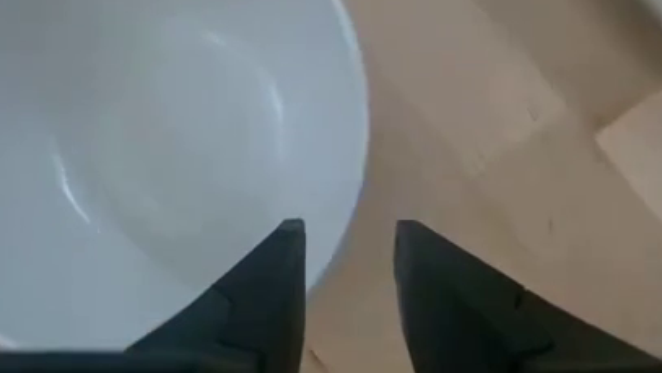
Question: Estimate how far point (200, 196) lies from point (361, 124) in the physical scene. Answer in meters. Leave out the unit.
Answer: 0.090

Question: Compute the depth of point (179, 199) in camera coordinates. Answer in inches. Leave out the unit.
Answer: 8.1

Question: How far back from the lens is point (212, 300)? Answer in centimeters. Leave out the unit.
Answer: 6.9

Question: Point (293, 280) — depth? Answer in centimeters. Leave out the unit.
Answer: 7.9

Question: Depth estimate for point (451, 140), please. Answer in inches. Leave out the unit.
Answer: 8.4

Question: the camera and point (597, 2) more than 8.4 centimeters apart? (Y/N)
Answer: Y

